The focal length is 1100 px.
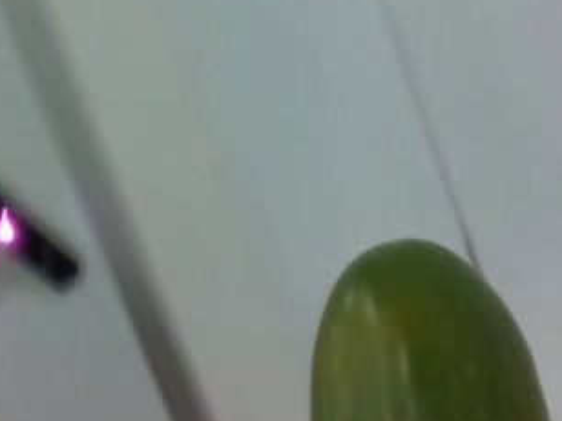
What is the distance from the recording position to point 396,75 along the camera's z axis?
0.631 metres

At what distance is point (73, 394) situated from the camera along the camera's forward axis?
4.436ft

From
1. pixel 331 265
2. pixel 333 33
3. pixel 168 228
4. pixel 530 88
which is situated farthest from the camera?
pixel 168 228

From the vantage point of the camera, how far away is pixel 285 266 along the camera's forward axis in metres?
0.901

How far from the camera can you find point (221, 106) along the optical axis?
2.835 feet

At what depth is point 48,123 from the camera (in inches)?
50.06

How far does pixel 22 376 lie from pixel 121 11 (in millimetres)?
549

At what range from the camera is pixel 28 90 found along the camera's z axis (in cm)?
126.1

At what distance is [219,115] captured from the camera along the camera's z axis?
87.7 centimetres

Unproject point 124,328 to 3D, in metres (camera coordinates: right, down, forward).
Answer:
(-0.193, 0.147, 1.362)

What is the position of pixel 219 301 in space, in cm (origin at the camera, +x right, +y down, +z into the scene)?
(-6.0, 9.0, 109.0)

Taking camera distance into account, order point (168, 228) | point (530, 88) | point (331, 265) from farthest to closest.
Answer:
point (168, 228)
point (331, 265)
point (530, 88)

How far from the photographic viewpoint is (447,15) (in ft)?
1.857

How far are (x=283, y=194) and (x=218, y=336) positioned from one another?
1.140 feet

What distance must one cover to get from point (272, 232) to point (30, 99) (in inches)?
19.32

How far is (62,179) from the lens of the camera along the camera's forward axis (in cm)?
129.5

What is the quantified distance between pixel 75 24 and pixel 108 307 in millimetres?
395

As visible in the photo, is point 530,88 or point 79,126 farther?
point 79,126

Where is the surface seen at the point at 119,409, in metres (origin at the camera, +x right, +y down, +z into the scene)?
(-0.200, 0.247, 1.373)

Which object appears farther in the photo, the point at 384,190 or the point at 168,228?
the point at 168,228

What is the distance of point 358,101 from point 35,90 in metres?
0.674

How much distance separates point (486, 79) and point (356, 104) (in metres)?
0.130

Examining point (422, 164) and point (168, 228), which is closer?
point (422, 164)
